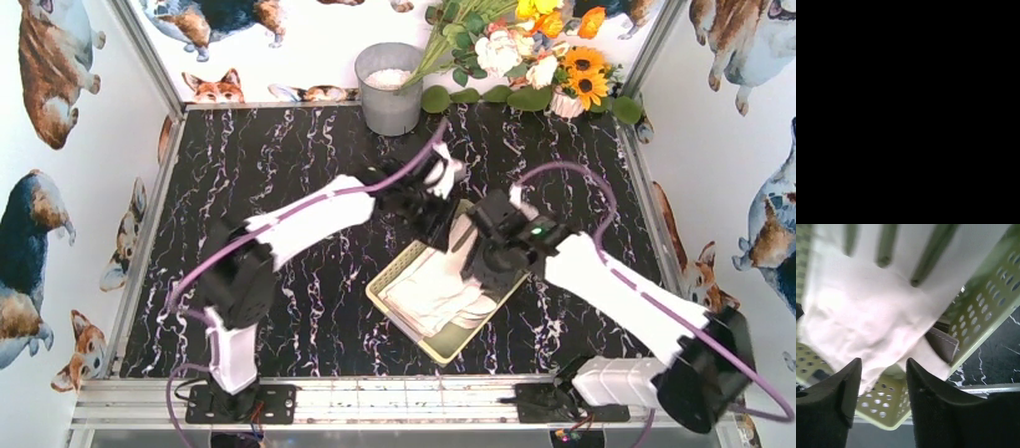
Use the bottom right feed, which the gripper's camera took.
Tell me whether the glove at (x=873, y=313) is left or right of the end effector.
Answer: Left
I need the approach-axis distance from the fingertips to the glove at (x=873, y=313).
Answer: 70 mm
